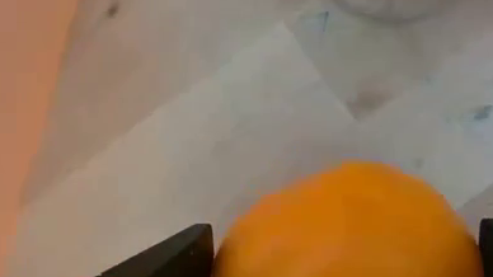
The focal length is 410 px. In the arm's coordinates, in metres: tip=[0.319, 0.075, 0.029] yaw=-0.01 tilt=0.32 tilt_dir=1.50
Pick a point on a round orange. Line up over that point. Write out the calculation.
Round orange: pixel (347, 273)
Going straight down, the gripper lands at: (342, 235)
Gap right in the picture ~ -0.001 m
Gap up in the picture ~ -0.003 m
Picture right, in the arm's axes = (cos(yaw), sin(yaw)) = (cos(-0.01), sin(-0.01)) = (1.000, -0.010)
Picture up, in the arm's axes = (-sin(yaw), cos(yaw)) = (0.010, 1.000)
Move = gap right * picture right + gap up * picture up = -0.001 * (1.000, -0.010) + (-0.003) * (0.010, 1.000) = (-0.001, -0.003) m
New position = tip + move = (0.319, 0.075) + (-0.001, -0.003) = (0.318, 0.072) m
Distance to move = sqrt((-0.001)**2 + (-0.003)**2) = 0.003 m
Lined up before the move (within 0.02 m)? 0.003 < 0.02, so yes
